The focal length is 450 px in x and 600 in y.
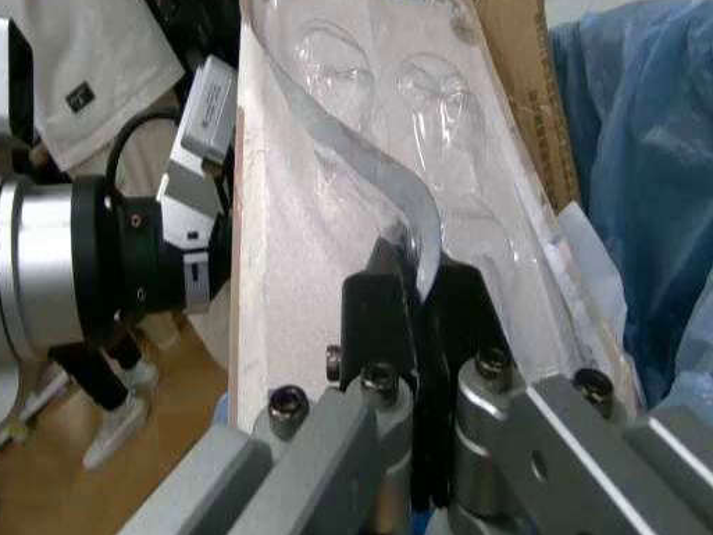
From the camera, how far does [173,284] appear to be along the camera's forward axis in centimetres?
22.2

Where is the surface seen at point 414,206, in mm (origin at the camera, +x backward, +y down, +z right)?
(-128, -13, 17)

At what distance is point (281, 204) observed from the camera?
0.506ft

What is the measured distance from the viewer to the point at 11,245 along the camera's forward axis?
193mm

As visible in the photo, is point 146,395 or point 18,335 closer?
point 18,335

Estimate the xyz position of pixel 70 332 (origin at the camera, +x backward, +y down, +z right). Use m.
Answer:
(-0.209, 0.023, -0.134)

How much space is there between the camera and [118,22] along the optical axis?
93.0cm

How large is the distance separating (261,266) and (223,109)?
0.119 meters

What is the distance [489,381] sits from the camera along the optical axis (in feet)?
0.291

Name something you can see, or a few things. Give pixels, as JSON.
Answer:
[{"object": "trash bin", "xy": [692, 195]}, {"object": "blister pack", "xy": [373, 181]}]

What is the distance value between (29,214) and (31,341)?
4.3 centimetres

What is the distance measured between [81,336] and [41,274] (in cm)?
2.9

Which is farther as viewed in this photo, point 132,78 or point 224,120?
point 132,78

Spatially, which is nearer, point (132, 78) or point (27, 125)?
point (27, 125)

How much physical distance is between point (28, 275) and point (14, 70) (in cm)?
7.6

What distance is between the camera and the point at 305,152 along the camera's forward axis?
6.34 inches

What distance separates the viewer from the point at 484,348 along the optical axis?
0.095 metres

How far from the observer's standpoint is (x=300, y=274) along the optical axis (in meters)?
0.146
